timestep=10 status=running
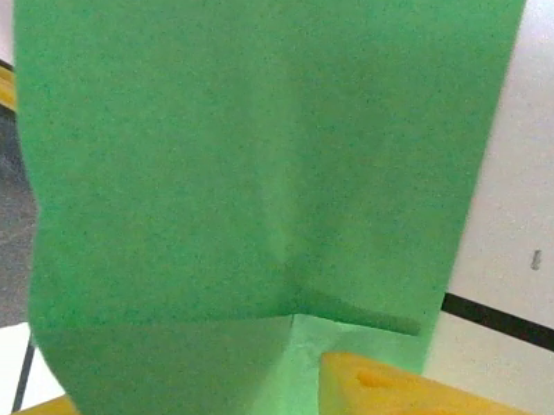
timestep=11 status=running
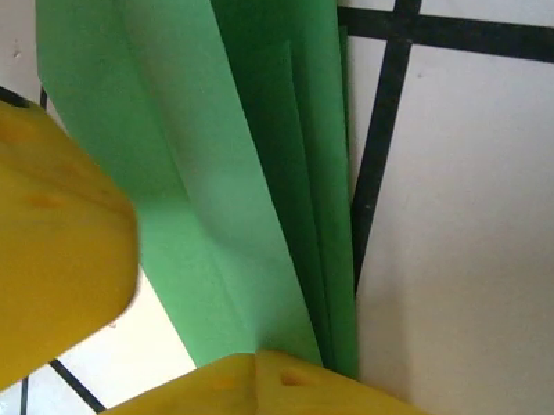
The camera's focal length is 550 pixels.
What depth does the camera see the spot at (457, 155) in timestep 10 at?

Approximately 11.1 cm.

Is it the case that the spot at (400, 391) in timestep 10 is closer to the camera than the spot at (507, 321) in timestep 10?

yes

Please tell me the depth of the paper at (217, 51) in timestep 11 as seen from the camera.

Approximately 8.5 cm.

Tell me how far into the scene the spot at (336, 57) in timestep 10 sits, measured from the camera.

It's about 10.9 cm away.

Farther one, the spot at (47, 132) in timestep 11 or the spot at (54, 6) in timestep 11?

My answer is the spot at (54, 6) in timestep 11.

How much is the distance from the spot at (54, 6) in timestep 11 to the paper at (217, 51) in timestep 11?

Around 6.3 cm, point to point.

